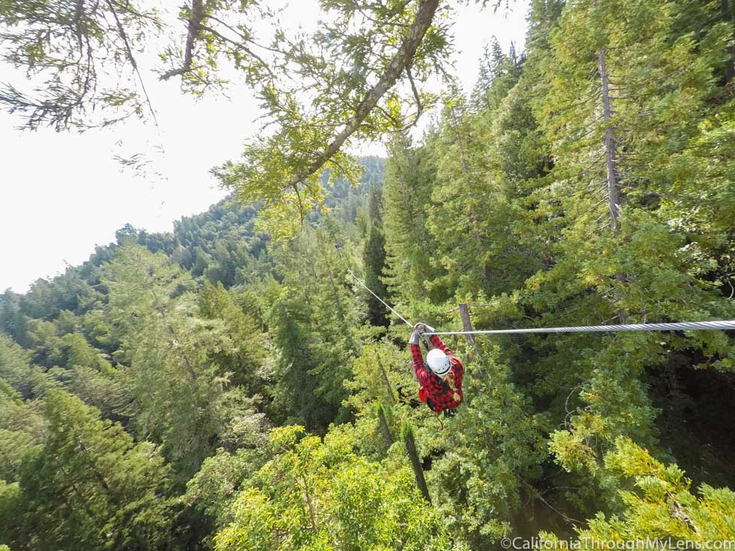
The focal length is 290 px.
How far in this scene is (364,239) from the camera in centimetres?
4202

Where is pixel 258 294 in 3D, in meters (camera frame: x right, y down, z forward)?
(-18.27, 3.24, 49.45)

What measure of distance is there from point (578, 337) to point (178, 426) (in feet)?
62.2

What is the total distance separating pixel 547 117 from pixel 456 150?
333cm

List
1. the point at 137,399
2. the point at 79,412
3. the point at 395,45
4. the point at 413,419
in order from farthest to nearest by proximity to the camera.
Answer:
1. the point at 137,399
2. the point at 79,412
3. the point at 413,419
4. the point at 395,45

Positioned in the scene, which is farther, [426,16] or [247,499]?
[247,499]

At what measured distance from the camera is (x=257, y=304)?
3510 cm

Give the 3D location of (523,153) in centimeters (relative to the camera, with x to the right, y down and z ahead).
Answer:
(853, -665, 1586)

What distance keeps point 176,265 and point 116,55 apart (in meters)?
16.1

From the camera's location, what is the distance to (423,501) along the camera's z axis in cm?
711

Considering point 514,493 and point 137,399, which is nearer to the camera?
point 514,493

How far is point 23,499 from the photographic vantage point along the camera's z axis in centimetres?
1498

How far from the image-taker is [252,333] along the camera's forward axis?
2678cm

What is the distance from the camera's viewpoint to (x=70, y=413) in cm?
1614

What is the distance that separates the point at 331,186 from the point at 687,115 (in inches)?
389

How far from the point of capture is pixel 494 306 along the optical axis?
9.62 metres

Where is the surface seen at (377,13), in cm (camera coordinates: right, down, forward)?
(12, -301, 340)

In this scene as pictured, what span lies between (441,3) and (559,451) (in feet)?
28.0

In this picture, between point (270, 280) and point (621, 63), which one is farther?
point (270, 280)

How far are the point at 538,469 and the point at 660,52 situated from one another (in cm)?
1367

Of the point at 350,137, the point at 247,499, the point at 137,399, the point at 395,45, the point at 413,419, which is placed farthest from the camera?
the point at 137,399

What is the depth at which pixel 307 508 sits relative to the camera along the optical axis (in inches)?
282

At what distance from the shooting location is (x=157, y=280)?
1816 centimetres
